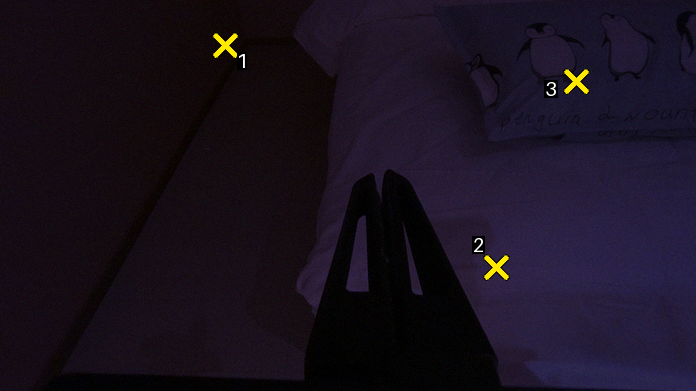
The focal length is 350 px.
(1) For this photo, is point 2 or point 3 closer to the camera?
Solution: point 2
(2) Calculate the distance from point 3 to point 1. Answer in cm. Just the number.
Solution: 189.7
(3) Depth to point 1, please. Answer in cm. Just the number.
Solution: 194.2
